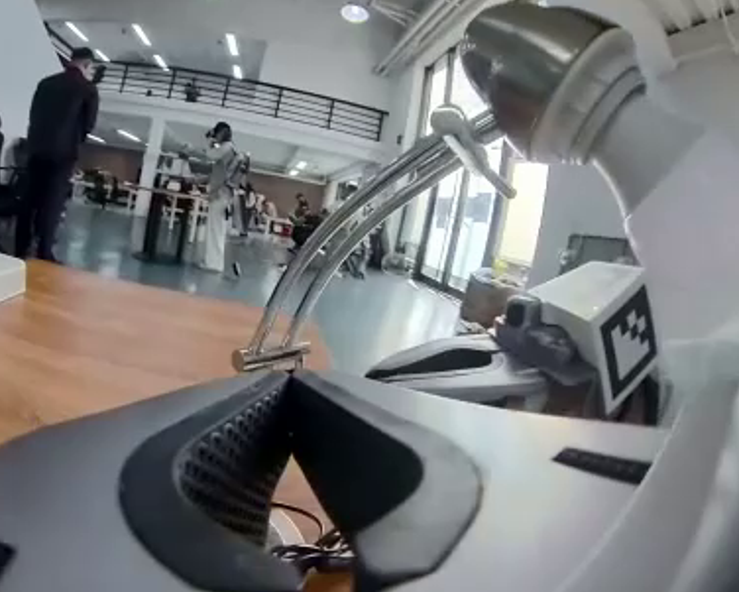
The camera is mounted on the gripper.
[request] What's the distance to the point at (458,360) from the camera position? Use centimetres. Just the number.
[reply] 24.3
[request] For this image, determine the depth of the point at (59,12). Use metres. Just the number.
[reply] 2.273
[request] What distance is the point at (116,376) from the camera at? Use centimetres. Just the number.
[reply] 40.7
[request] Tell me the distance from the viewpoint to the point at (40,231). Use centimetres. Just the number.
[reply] 127.4
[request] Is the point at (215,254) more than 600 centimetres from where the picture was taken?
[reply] nope
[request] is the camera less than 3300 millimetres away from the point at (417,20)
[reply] nope
